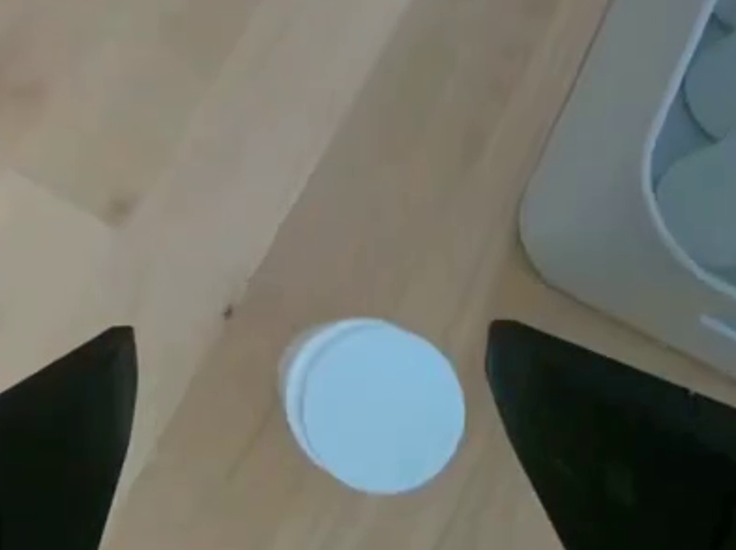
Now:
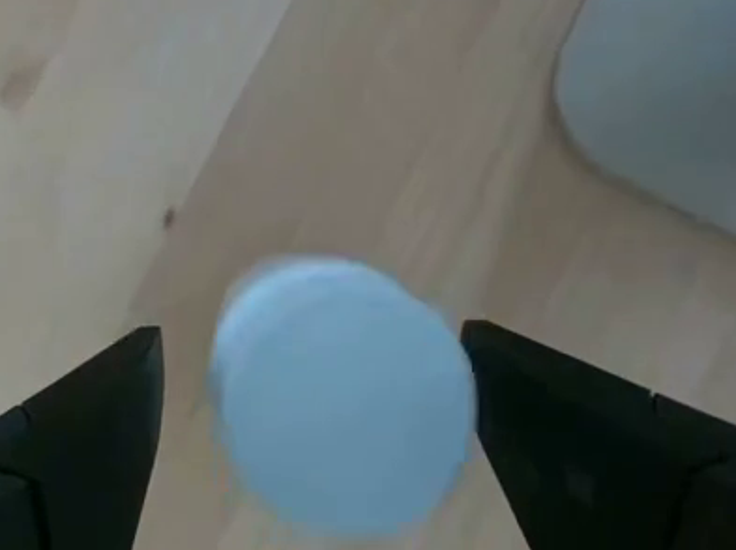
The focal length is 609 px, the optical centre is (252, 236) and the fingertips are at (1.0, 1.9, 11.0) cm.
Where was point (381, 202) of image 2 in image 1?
[389, 301]
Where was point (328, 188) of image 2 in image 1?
[350, 289]
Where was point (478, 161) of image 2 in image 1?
[461, 274]
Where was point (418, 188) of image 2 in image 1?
[416, 291]
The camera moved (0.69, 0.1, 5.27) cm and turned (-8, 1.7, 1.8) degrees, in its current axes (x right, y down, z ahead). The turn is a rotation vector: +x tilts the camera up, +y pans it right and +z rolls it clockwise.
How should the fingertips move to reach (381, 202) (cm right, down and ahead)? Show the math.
In image 1: (389, 301)
Lens distortion: small, but there's too little parallax to triangulate reliably
Estimated depth ≈ 15.3 cm
Right of the camera = (x - centre x) * depth / focal length = (381 - 252) * 15.3 / 609 = 3.2 cm
Down from the camera = (y - centre y) * depth / focal length = (202 - 236) * 15.3 / 609 = -0.9 cm
Offset = (right, down, depth) - fingertips = (3.2, -0.9, 15.3) - (1.0, 1.9, 11.0) = (2.2, -2.8, 4.3) cm
Would closing now pinch that exact spot? no
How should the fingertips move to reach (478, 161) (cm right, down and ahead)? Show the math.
In image 1: (461, 274)
Lens distortion: small
Without the rotation = (461, 274) rotated by (8, -1.7, -1.8) degrees = (441, 183)
Disparity in x = 441 - 478 = -37 px
Pixels from centre = 441 - 252 = 189 px
Depth = (focal length * move right - pixels from centre * move ahead) / disparity = (609 * 0.69 - 189 * 5.27) / (-37) = (420.21 - 996.03) / (-37) = -575.82 / (-37) = 15.6 cm
Right of the camera = (x - centre x) * depth / focal length = (478 - 252) * 15.6 / 609 = 5.8 cm
Down from the camera = (y - centre y) * depth / focal length = (161 - 236) * 15.6 / 609 = -1.9 cm
Offset = (right, down, depth) - fingertips = (5.8, -1.9, 15.6) - (1.0, 1.9, 11.0) = (4.8, -3.8, 4.6) cm
Would closing now pinch that exact spot? no
